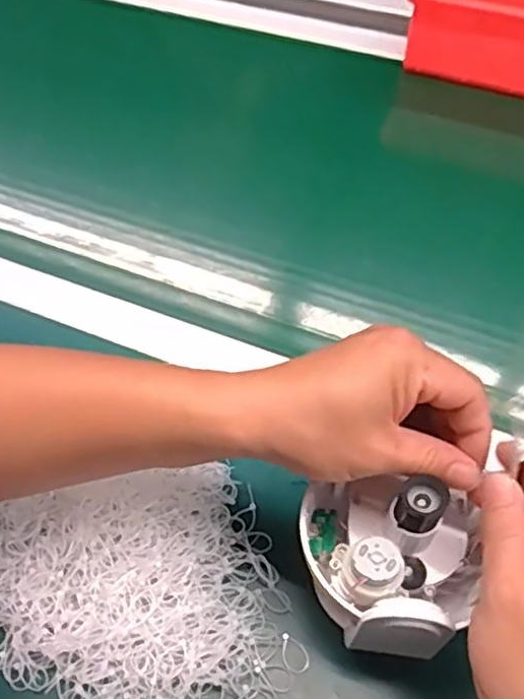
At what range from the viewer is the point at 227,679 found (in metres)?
0.359

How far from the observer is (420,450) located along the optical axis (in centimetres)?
33.2

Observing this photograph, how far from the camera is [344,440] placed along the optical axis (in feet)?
1.026

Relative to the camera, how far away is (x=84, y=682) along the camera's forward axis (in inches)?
13.89

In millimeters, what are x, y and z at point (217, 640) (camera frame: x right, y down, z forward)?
(-27, 179, 370)

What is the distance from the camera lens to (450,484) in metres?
0.336

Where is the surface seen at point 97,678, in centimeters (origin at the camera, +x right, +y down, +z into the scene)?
(-9.8, 19.7, 35.2)

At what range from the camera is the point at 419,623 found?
0.308 metres

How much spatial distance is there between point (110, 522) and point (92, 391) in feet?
0.373

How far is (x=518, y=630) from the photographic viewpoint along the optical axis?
26.9cm

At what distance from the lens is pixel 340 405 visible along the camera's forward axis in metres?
0.312

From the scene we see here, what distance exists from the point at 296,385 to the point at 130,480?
158 millimetres

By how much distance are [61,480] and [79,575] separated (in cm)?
7.0

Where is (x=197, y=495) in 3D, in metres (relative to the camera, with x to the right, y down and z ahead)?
(-0.044, 0.100, 0.426)

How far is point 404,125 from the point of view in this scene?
32.07 inches
